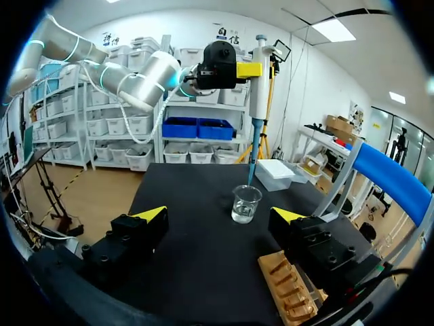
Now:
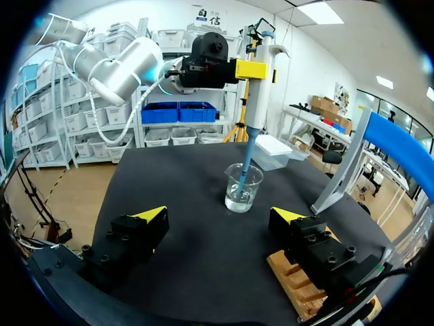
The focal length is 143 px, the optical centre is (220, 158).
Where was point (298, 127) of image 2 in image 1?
[312, 147]
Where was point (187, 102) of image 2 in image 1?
[206, 119]
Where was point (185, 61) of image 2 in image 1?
moved
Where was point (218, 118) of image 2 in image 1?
[234, 136]
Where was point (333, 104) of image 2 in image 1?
[347, 124]
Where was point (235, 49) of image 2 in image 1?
hidden
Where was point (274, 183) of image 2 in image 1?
[276, 202]
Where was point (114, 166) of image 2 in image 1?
[132, 173]
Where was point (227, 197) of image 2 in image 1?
[233, 211]
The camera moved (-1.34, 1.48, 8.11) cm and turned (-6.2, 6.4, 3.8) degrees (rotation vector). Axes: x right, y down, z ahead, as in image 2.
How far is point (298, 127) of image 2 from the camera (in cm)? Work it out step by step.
Match in image 1: (312, 147)
Lens distortion: too large to triangulate
Estimated depth ≈ 284.9 cm
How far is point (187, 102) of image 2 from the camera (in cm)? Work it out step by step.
Match in image 1: (206, 119)
Lens distortion: too large to triangulate
Estimated depth ≈ 190.0 cm
